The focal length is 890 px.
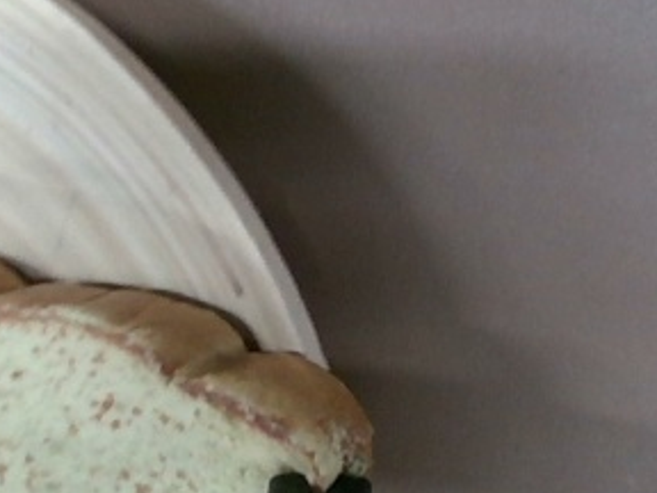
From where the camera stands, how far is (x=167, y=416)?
168 mm

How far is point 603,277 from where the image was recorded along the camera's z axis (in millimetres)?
197

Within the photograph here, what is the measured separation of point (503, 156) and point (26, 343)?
0.109 m

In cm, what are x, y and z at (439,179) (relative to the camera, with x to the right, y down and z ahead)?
(2.6, -1.6, 20.2)

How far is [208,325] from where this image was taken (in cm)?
17.5

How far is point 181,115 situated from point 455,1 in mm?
68

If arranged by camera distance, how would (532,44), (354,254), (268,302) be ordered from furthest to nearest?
(354,254) → (532,44) → (268,302)

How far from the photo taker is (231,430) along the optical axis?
0.161m

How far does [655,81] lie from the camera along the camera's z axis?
0.609 feet

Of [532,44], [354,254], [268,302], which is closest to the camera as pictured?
[268,302]

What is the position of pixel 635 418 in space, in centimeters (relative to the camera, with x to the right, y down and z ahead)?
(7.1, 4.0, 20.2)

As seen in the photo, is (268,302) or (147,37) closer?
(268,302)

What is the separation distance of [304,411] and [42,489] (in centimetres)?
6.8

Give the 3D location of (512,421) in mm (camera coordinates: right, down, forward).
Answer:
(44, 41, 210)

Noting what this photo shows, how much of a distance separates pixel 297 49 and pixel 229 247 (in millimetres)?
59

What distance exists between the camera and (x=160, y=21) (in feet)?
0.694

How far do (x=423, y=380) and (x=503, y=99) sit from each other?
69 mm

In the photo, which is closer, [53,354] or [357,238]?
[53,354]

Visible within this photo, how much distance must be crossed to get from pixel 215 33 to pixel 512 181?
0.078 metres

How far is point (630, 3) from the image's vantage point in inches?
7.23

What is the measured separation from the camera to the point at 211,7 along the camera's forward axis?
208 millimetres

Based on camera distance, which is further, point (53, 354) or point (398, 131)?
point (398, 131)

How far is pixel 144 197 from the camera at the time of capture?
178 mm
